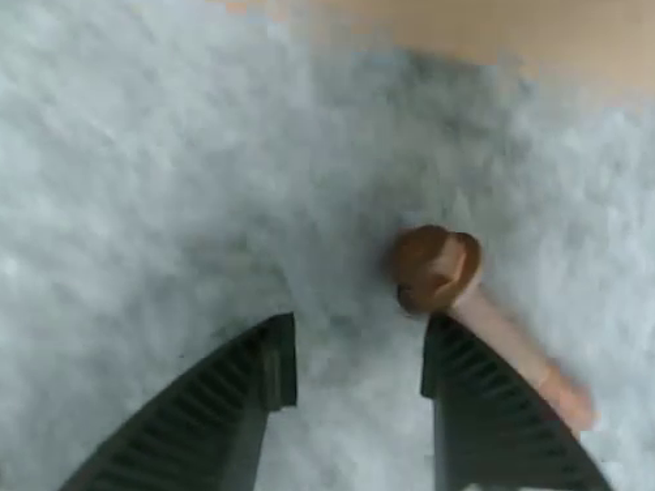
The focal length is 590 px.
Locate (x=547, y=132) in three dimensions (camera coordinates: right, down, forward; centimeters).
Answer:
(5.1, -2.6, 13.7)

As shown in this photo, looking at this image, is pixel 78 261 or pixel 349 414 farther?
pixel 349 414

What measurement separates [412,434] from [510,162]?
0.226 feet

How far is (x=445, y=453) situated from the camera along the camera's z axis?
3.48 inches

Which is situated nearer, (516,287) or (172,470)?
(172,470)

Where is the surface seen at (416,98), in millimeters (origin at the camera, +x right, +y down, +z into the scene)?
(19, -31, 124)

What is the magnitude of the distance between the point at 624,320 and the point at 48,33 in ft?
0.492

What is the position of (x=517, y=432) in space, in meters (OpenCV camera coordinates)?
(0.029, 0.028, 0.090)

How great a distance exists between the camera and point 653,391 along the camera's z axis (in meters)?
0.167

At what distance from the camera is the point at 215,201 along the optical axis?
116 mm

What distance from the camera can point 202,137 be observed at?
11.2cm

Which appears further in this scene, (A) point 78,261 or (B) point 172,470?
(A) point 78,261

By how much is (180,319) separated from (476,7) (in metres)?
0.089

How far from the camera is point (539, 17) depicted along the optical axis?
0.421 ft

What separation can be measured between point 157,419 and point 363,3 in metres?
0.085

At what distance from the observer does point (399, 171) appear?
0.417ft

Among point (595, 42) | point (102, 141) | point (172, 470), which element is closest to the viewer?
point (172, 470)

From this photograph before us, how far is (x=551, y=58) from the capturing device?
0.432 feet

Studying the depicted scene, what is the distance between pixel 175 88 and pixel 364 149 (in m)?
0.040

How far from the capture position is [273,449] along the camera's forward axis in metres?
0.133

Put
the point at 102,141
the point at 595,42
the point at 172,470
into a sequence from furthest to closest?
the point at 595,42 → the point at 102,141 → the point at 172,470

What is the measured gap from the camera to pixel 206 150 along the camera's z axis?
4.44 inches
